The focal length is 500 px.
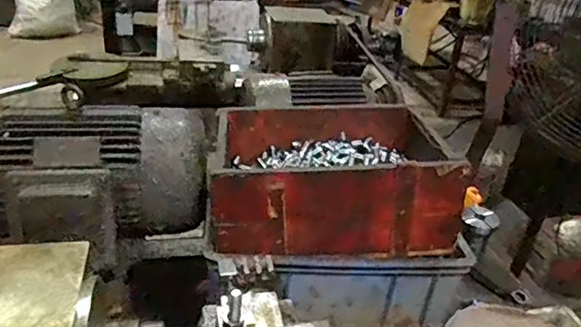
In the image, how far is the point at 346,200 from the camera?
0.677m

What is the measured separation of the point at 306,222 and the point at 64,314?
359 mm

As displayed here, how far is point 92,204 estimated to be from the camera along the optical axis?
632 millimetres

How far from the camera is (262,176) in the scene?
65.8 cm

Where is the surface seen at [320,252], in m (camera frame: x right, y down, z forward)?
(0.043, 0.126, 0.714)

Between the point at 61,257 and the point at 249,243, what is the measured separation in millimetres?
299

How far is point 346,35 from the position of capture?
1383mm

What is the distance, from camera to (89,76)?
1322mm

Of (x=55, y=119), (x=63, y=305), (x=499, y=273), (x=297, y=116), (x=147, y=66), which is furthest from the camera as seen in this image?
(x=147, y=66)

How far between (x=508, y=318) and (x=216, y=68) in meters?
0.898

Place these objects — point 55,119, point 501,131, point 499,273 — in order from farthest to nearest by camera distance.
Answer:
point 501,131, point 499,273, point 55,119

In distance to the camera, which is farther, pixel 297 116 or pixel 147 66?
pixel 147 66

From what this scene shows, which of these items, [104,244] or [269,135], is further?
[269,135]

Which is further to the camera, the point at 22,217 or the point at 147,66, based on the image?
the point at 147,66

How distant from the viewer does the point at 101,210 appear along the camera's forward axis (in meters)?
0.639

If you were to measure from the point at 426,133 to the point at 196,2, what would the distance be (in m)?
2.310

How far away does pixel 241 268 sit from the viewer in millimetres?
628

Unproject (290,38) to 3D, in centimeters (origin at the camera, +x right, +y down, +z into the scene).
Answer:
(0.1, -33.9, 137.6)

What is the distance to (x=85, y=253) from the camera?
449mm

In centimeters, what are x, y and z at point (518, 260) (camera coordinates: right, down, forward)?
(95.9, 40.6, 212.0)

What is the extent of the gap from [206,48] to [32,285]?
104.9cm

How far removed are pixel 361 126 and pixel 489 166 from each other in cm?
203.8

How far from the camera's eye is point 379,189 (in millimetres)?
676
